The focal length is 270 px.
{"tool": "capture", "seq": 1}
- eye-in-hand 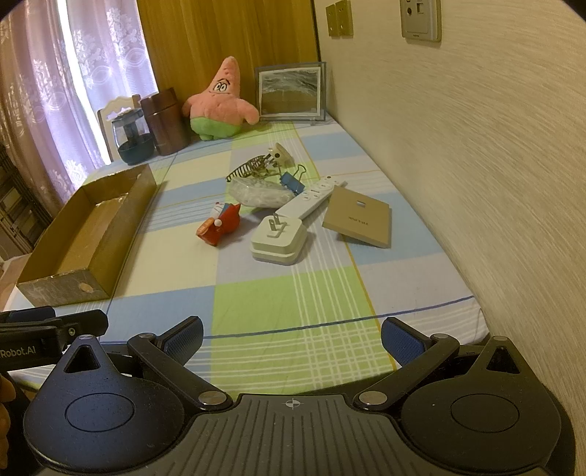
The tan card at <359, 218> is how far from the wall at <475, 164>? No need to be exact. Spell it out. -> seven inches
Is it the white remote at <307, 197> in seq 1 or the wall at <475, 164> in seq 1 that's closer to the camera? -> the wall
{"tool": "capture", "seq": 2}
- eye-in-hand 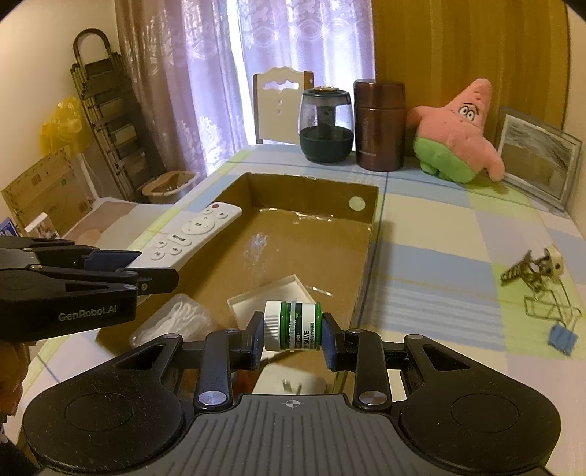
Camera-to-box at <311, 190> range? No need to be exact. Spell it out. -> sixteen inches
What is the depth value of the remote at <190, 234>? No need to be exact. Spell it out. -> nine inches
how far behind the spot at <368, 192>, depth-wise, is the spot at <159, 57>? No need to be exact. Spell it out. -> thirty-nine inches
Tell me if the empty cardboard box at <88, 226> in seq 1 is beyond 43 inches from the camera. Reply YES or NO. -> NO
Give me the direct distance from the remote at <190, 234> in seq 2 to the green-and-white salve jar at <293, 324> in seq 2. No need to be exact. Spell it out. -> five inches
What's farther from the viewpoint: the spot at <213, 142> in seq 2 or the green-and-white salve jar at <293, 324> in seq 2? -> the spot at <213, 142> in seq 2
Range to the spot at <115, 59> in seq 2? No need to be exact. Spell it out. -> fifty-six inches
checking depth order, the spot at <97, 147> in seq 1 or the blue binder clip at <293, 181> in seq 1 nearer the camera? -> the blue binder clip at <293, 181> in seq 1
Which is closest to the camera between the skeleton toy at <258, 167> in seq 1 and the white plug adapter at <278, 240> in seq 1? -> the white plug adapter
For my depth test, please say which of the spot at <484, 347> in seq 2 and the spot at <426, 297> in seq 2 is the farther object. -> the spot at <426, 297> in seq 2
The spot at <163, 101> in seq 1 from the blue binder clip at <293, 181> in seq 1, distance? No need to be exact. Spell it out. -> twenty inches
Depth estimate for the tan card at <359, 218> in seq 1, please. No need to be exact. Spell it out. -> fourteen inches
